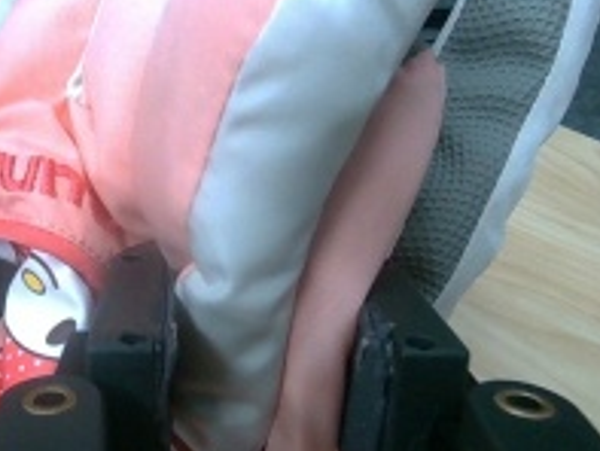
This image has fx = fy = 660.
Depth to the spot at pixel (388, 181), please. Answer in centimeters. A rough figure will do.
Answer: 9
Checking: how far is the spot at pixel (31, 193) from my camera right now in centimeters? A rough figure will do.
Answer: 9
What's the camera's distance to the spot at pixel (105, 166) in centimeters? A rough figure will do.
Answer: 9
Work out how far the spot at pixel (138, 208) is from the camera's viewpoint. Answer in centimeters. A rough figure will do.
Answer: 9
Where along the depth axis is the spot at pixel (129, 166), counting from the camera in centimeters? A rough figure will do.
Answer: 9
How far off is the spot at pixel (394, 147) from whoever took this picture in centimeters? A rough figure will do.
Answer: 9
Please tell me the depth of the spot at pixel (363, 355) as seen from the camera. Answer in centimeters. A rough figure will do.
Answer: 9
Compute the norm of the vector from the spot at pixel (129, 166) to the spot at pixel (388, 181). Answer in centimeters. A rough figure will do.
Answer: 3
